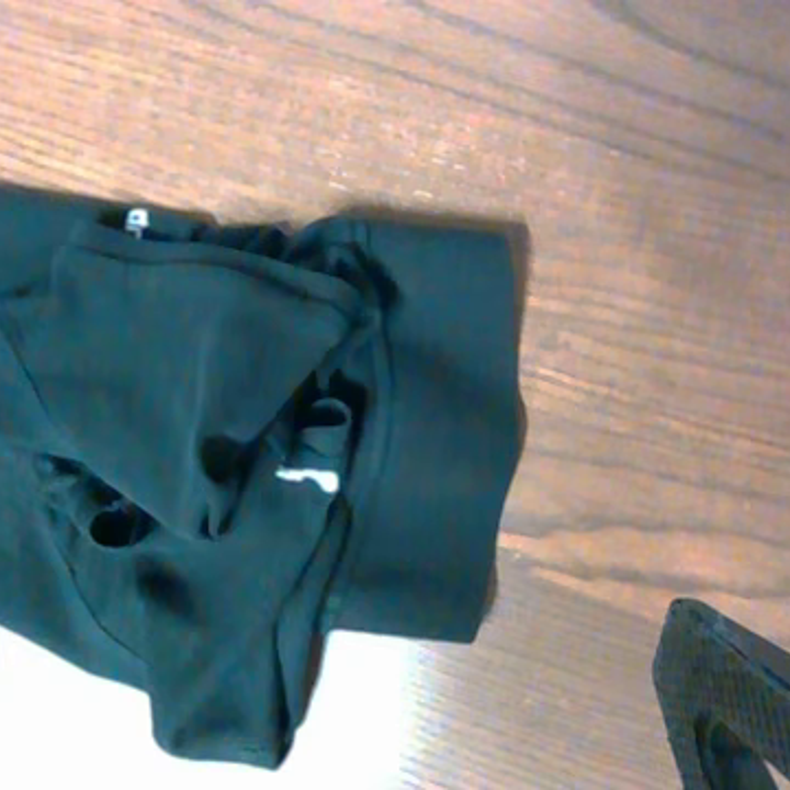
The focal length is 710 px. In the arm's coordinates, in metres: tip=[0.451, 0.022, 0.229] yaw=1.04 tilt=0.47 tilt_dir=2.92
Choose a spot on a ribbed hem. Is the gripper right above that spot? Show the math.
Ribbed hem: at (439, 453)
Going straight down, the gripper lands at: (402, 481)
Gap right in the image ≈ 0.017 m
Gap up in the image ≈ 0.013 m
Image right, in the arm's axes = (cos(yaw), sin(yaw)) = (cos(1.04), sin(1.04)) = (0.506, 0.862)
Image up, in the arm's axes = (-sin(yaw), cos(yaw)) = (-0.862, 0.506)
Move = gap right × image right + gap up × image up = 0.017 × (0.506, 0.862) + 0.013 × (-0.862, 0.506) = (-0.003, 0.021) m
New position = tip + move = (0.451, 0.022) + (-0.003, 0.021) = (0.448, 0.043) m
Length of the move = √((-0.003)² + 0.021²) = 0.021 m
Lined up (within 0.02 m)? 0.021 ≥ 0.02, so no
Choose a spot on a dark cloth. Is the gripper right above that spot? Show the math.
Dark cloth: at (44, 402)
Going straight down, the gripper lands at: (402, 481)
Gap right in the image ≈ -0.161 m
Gap up in the image ≈ 0.034 m
Image right, in the arm's axes = (cos(yaw), sin(yaw)) = (cos(1.04), sin(1.04)) = (0.506, 0.862)
Image up, in the arm's axes = (-sin(yaw), cos(yaw)) = (-0.862, 0.506)
Move = gap right × image right + gap up × image up = -0.161 × (0.506, 0.862) + 0.034 × (-0.862, 0.506) = (-0.111, -0.122) m
New position = tip + move = (0.451, 0.022) + (-0.111, -0.122) = (0.340, -0.100) m
Length of the move = √((-0.111)² + (-0.122)²) = 0.165 m
Lined up (within 0.02 m)? 0.165 ≥ 0.02, so no
